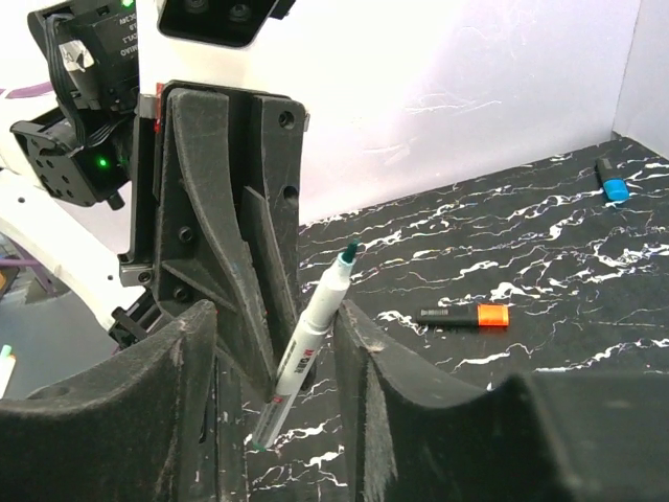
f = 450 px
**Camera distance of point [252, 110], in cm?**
Somewhere near 19.3cm.

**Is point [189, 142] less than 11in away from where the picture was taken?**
Yes

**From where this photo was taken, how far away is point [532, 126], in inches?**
Depth: 31.8in.

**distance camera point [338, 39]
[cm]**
That's 64.8cm.

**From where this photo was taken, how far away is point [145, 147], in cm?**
The depth is 18.7cm.

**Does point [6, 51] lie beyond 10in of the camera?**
Yes

